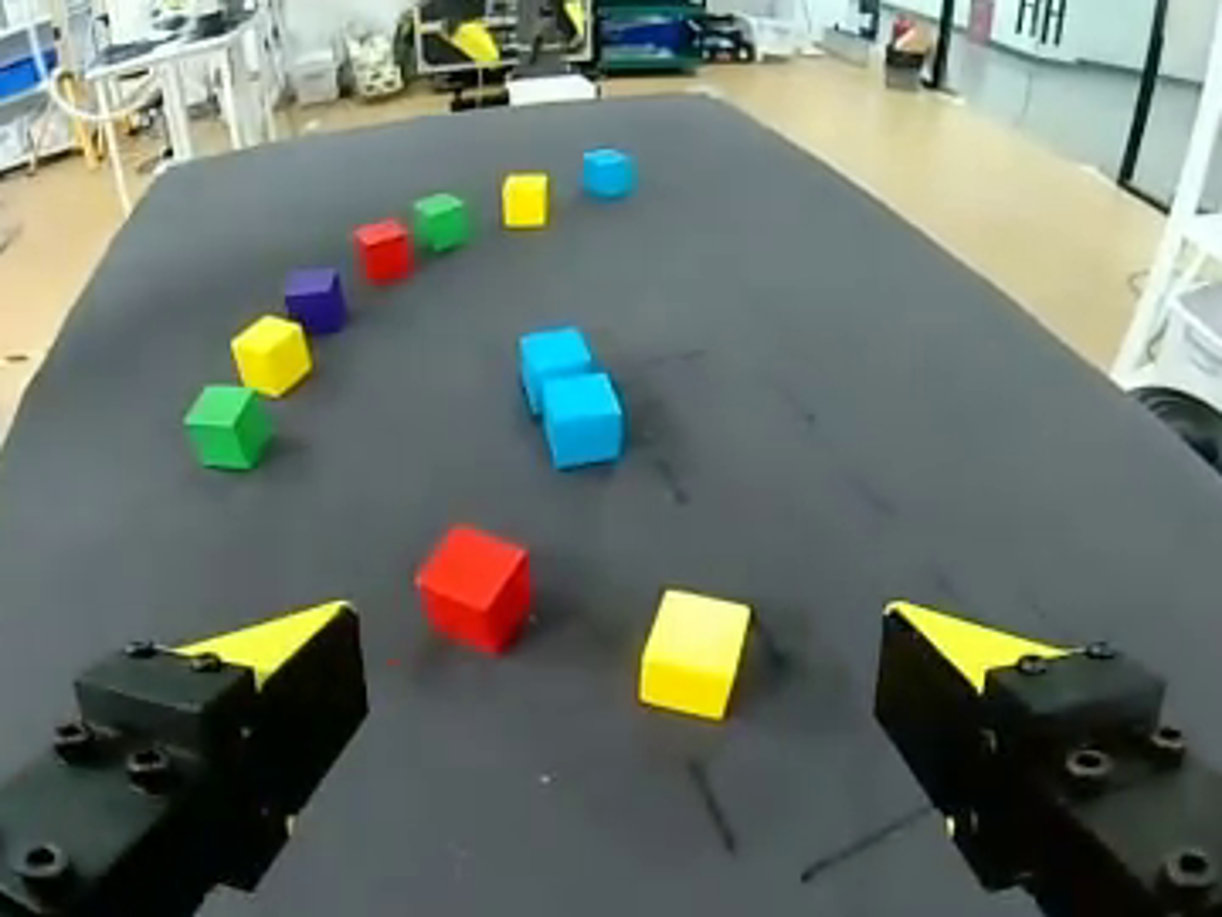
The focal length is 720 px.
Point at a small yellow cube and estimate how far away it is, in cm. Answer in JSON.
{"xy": [531, 185], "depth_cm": 52.2}
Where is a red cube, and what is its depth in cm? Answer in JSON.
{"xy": [476, 589], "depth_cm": 23.2}
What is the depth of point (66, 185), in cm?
273.6
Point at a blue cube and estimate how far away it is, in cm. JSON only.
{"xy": [582, 419], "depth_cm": 31.2}
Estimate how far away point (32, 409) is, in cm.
33.1
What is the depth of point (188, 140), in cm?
243.0
